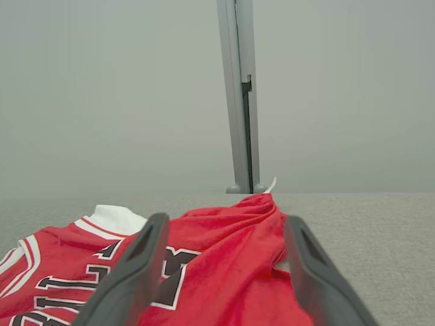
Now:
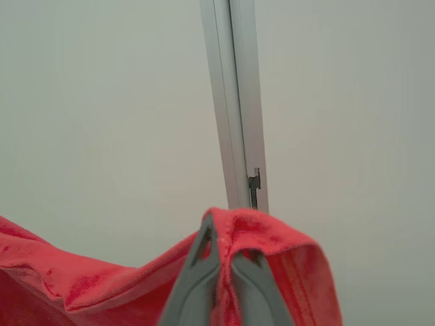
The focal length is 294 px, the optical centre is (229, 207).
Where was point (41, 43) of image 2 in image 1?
out of view
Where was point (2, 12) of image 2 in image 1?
out of view
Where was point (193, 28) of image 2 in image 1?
out of view
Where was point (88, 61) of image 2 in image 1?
out of view
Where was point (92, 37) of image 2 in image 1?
out of view
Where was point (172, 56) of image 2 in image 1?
out of view
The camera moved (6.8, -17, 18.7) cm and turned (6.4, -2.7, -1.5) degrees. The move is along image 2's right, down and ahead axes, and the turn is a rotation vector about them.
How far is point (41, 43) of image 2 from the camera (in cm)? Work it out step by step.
Match in image 1: out of view, so can't triangulate
Depth ≈ 44.1 cm
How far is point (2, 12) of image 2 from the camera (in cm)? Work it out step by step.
Match in image 1: out of view, so can't triangulate
Depth ≈ 43.6 cm
